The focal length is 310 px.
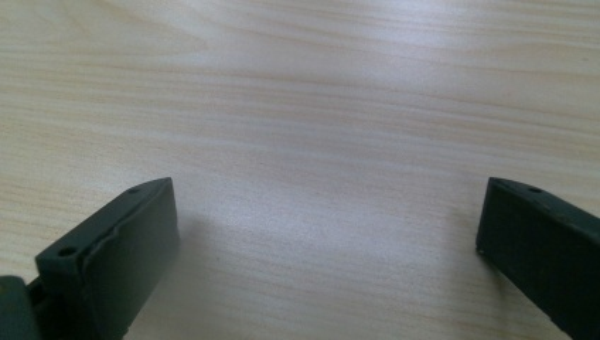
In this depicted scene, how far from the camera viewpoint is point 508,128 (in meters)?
0.12

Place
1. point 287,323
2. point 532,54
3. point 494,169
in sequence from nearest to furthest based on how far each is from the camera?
point 287,323
point 494,169
point 532,54

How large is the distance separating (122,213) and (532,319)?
115 mm

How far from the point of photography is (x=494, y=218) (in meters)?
0.08

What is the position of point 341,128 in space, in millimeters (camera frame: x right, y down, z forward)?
(16, -16, 118)

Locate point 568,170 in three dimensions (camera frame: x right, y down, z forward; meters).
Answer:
(0.098, 0.000, 0.111)

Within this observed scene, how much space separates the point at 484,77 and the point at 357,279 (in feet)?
0.33

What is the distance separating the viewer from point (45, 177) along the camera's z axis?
108mm

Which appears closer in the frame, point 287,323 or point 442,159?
point 287,323

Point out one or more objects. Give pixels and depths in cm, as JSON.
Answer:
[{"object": "table", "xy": [319, 106], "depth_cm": 12.2}]

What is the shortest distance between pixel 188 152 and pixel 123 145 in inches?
0.98

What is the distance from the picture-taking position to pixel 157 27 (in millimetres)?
141

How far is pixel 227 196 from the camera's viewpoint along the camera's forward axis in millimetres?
106

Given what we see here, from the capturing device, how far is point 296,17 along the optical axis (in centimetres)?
14.4

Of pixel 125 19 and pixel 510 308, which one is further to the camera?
pixel 125 19

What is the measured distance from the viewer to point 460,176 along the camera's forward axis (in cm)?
11.0

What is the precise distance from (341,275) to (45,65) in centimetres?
14.9

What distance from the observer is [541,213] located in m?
0.07
